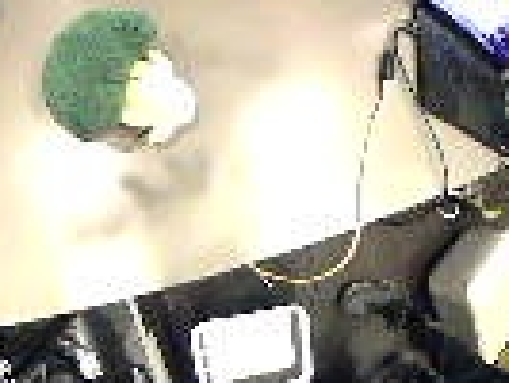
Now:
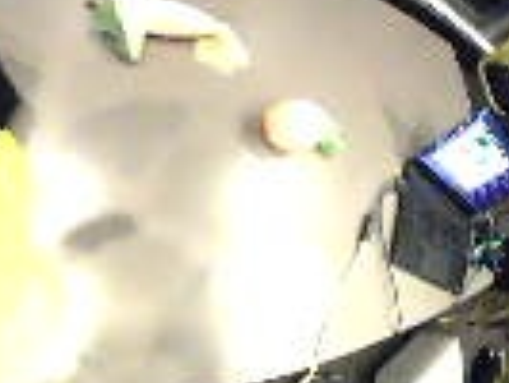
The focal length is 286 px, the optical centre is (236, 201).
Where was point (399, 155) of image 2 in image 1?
[404, 2]
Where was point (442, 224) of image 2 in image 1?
[469, 69]
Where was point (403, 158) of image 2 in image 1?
[410, 5]
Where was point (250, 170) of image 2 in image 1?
[237, 13]
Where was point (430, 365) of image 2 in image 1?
[483, 261]
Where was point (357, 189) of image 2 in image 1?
[365, 27]
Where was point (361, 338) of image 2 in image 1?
[407, 190]
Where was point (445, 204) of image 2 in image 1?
[468, 49]
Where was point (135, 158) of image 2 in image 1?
hidden
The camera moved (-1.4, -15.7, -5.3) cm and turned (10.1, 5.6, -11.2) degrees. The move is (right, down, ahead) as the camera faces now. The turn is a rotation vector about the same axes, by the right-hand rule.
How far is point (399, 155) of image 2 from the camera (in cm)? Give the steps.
In image 1: (404, 2)
Lens distortion: too large to triangulate
Depth by eye ≈ 62.9 cm
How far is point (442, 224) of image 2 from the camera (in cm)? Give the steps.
In image 1: (469, 69)
Lens distortion: too large to triangulate
Depth by eye ≈ 64.3 cm
